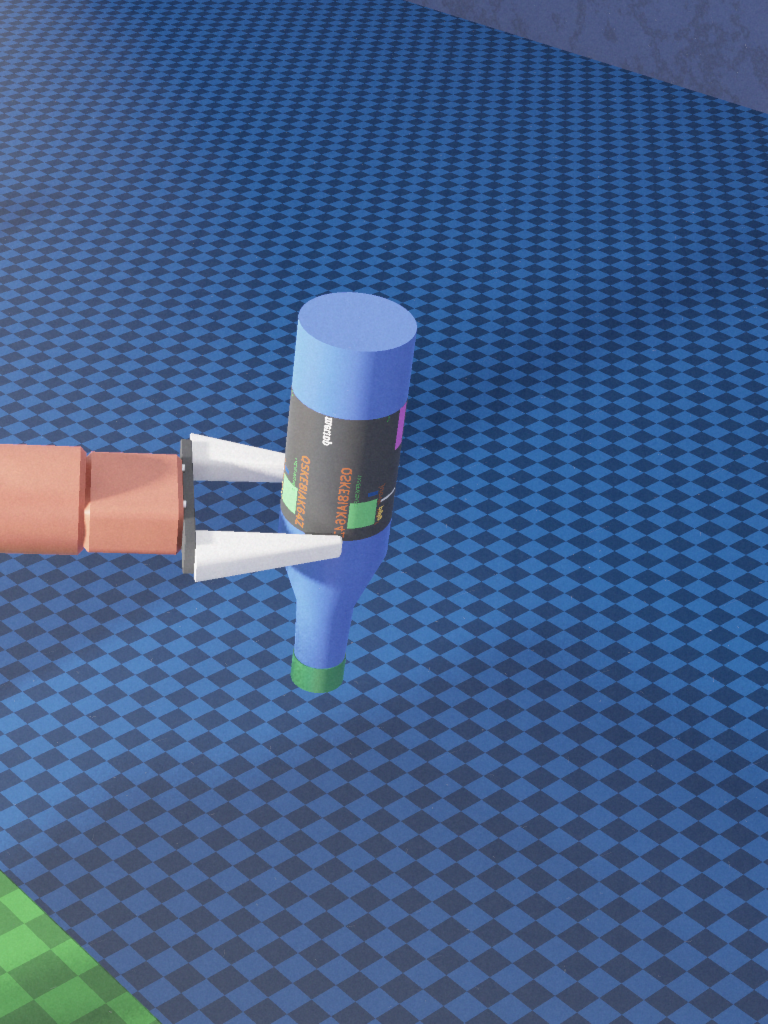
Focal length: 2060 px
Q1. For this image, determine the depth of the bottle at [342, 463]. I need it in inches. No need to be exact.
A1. 41 inches

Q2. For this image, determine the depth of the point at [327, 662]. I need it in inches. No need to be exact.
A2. 45 inches

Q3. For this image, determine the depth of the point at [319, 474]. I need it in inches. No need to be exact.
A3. 42 inches

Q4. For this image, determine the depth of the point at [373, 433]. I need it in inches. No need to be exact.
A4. 41 inches

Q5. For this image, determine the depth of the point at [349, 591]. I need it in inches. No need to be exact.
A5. 43 inches

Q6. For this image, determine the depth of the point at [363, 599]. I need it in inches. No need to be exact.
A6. 110 inches

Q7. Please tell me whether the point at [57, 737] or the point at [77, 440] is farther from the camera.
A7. The point at [77, 440]

